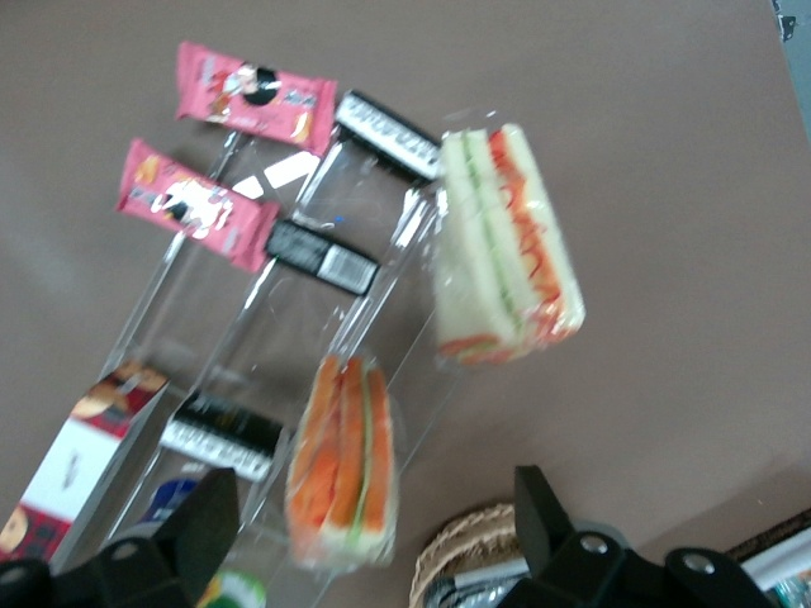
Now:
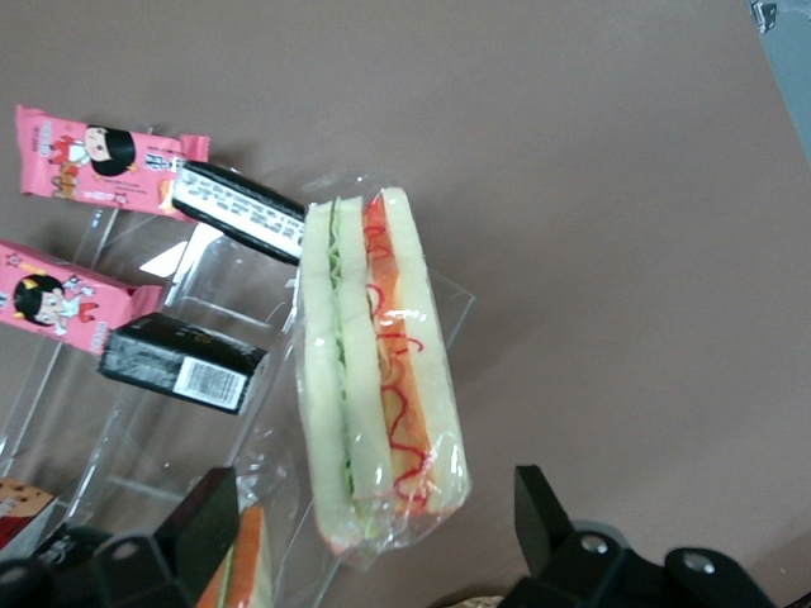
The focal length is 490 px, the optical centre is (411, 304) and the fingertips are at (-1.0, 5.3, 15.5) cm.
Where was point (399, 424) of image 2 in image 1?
[536, 274]
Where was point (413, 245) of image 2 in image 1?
[532, 163]
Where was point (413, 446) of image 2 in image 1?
[549, 287]
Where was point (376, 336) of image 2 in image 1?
[512, 220]
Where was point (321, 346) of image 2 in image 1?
[472, 223]
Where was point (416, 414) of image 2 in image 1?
[548, 269]
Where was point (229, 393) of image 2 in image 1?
[362, 278]
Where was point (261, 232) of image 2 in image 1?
[401, 152]
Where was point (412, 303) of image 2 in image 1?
[537, 200]
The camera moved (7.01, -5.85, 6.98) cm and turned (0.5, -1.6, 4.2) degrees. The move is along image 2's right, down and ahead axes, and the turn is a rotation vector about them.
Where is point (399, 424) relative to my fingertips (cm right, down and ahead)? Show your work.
Match in image 1: (536, 274)
Lens distortion: small
With the camera's turn undone = (536, 274) rotated by (-0.5, 1.6, -4.2) degrees = (548, 268)
Parallax in y = 268 − 424 = -156 px
Pixels from centre = 268 − 304 = -36 px
Depth = (focal length × move down − pixels from centre × move ahead) ÷ parallax = (490 × (-5.85) − (-36) × 6.98) ÷ (-156) = (-2866.5 − (-251.28)) ÷ (-156) = -2615.22 ÷ (-156) = 16.8 cm
Right of the camera = (x − centre x) × depth ÷ focal length = (399 − 411) × 16.8 ÷ 490 = -0.4 cm
Down from the camera = (y − centre y) × depth ÷ focal length = (424 − 304) × 16.8 ÷ 490 = 4.1 cm
From the fingertips = (right, down, depth) − fingertips = (-0.4, 4.1, 16.8) − (-1.0, 5.3, 15.5) = (0.6, -1.2, 1.3) cm
Between the fingers? maybe
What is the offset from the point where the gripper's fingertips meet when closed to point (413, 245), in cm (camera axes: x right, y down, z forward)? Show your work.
Match in image 1: (532, 163)
Lens distortion: small
With the camera's turn undone = (532, 163) rotated by (-0.5, 1.6, -4.2) degrees = (536, 158)
Parallax in x = 536 − 413 = 123 px
Pixels from centre = 536 − 411 = 125 px
Depth = (focal length × move right − pixels from centre × move ahead) ÷ parallax = (490 × 7.01 − 125 × 6.98) ÷ 123 = (3434.9 − 872.5) ÷ 123 = 2562.4 ÷ 123 = 20.8 cm
Right of the camera = (x − centre x) × depth ÷ focal length = (413 − 411) × 20.8 ÷ 490 = 0.1 cm
Down from the camera = (y − centre y) × depth ÷ focal length = (245 − 304) × 20.8 ÷ 490 = -2.5 cm
From the fingertips = (right, down, depth) − fingertips = (0.1, -2.5, 20.8) − (-1.0, 5.3, 15.5) = (1.1, -7.8, 5.3) cm
Between the fingers? no
